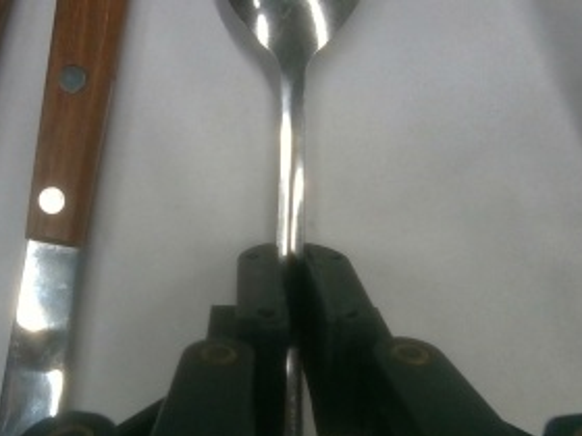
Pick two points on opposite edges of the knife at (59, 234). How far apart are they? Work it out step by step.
Real size ≈ 1.3 cm
Edges: (27, 229), (85, 238)
Size in pixels = √((85 − 27)² + (238 − 229)²) = 59 px
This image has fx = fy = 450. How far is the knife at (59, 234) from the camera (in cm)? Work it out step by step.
Distance = focal length × real size / size in pixels = 450 × 1.3 / 59 = 9.9 cm
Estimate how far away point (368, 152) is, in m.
0.108
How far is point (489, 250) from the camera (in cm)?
10.9
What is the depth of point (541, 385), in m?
0.111
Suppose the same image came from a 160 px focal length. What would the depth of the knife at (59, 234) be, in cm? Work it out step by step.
Distance = focal length × real size / size in pixels = 160 × 1.3 / 59 = 3.5 cm
